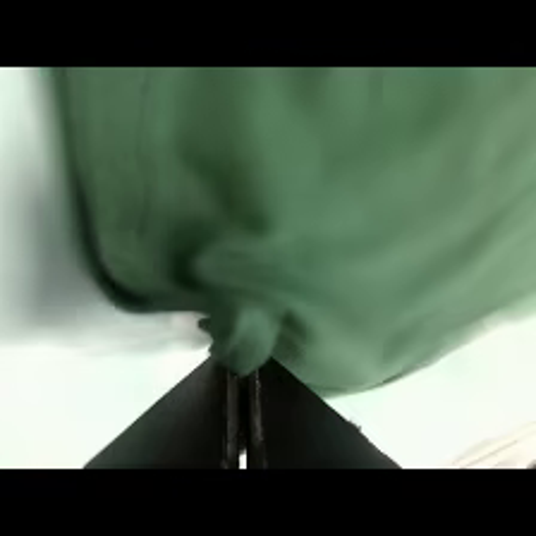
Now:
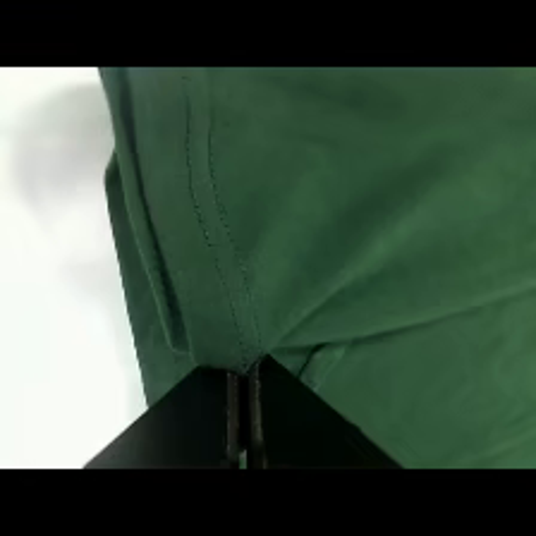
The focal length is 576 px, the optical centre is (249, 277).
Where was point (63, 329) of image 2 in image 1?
out of view
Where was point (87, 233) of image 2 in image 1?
out of view
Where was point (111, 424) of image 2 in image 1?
out of view
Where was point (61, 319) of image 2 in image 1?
out of view
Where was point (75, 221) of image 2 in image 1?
out of view
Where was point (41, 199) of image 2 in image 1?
out of view
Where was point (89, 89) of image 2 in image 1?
out of view
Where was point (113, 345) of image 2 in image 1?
out of view
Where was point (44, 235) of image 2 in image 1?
out of view
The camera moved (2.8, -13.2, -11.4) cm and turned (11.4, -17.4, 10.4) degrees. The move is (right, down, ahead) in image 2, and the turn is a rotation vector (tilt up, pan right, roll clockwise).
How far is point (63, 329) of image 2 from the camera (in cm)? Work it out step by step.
Match in image 1: out of view, so can't triangulate
Depth ≈ 18.8 cm
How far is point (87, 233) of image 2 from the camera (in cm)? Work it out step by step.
Match in image 1: out of view, so can't triangulate
Depth ≈ 18.1 cm
